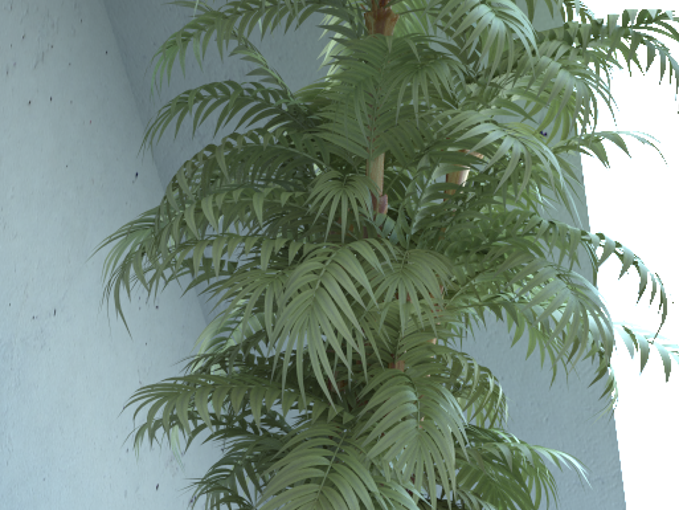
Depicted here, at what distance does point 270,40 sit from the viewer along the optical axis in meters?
2.71

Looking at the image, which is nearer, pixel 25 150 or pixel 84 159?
pixel 25 150

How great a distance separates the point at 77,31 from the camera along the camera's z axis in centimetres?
279

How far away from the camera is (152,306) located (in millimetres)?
3063

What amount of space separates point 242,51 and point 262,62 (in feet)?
0.25

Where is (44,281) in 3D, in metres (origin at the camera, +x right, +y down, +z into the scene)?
(-0.69, 0.06, 2.70)

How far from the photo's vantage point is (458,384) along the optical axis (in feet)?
7.18

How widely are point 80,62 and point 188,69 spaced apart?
0.26 metres

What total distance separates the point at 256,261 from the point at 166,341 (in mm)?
1513

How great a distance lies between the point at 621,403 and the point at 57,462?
4.44 ft

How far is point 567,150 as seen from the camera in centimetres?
179

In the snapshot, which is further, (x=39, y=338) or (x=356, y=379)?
(x=39, y=338)

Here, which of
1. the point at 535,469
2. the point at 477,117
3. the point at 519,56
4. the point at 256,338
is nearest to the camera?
the point at 477,117

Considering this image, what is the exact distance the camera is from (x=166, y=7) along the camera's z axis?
280 cm

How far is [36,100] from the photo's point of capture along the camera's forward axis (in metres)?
2.67

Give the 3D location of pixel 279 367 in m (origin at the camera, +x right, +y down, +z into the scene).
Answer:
(-0.10, 0.19, 1.94)

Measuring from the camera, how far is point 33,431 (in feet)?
8.78

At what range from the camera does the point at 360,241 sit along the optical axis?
5.21 ft

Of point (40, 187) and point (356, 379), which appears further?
point (40, 187)

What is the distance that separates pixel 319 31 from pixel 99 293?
836 millimetres

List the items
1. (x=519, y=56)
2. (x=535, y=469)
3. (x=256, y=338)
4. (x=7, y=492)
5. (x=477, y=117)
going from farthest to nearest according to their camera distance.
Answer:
(x=7, y=492)
(x=535, y=469)
(x=256, y=338)
(x=519, y=56)
(x=477, y=117)

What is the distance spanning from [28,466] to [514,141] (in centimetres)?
162

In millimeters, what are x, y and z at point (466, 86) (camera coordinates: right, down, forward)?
(195, -259, 1874)
